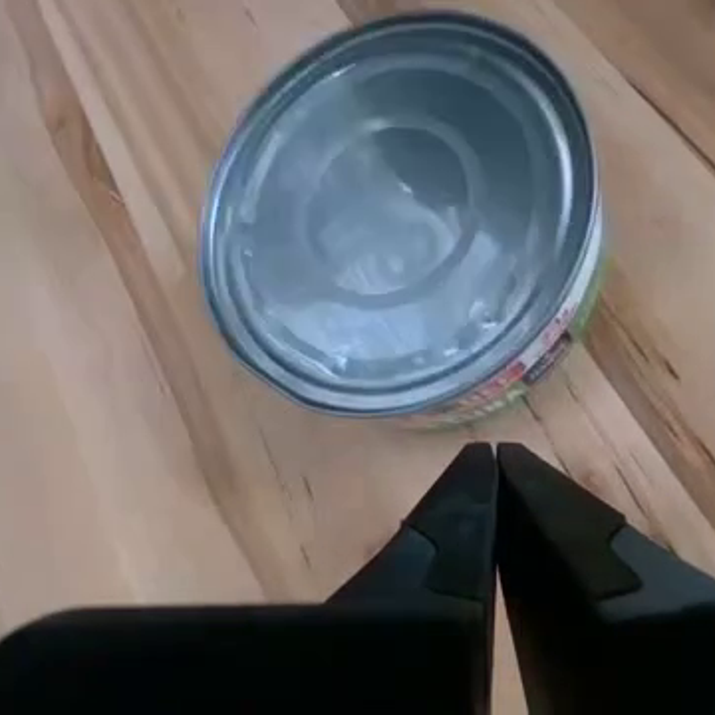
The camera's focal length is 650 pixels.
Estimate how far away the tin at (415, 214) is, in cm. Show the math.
True span: about 7.7 cm
Edge pixels: (205, 201), (603, 227)
Apparent span = sqrt((603 - 205)^2 + (227 - 201)^2) = 399 px
Distance = focal length * true span / apparent span = 650 * 7.7 / 399 = 12.5 cm
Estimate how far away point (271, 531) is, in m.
0.157
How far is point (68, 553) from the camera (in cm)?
17.6
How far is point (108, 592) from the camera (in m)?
0.169
